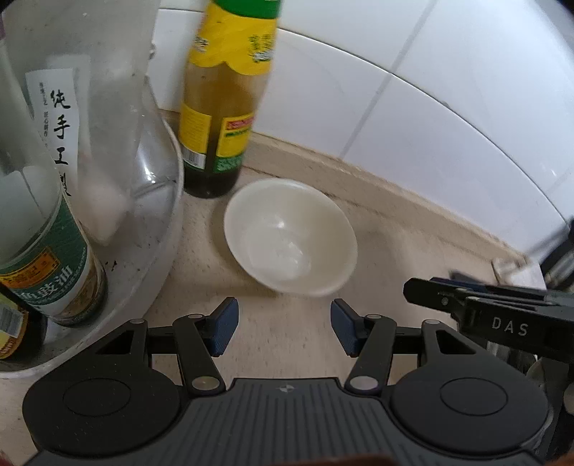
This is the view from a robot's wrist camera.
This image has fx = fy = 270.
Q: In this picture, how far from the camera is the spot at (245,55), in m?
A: Approx. 0.148 m.
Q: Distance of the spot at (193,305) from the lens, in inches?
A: Approx. 8.1 in.
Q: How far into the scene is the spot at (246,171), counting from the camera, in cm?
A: Approx. 30.6 cm.
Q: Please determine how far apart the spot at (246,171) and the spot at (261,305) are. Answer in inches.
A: Approx. 6.3 in.
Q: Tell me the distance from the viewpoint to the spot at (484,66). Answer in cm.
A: Approx. 17.0 cm.
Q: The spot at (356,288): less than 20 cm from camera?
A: No.
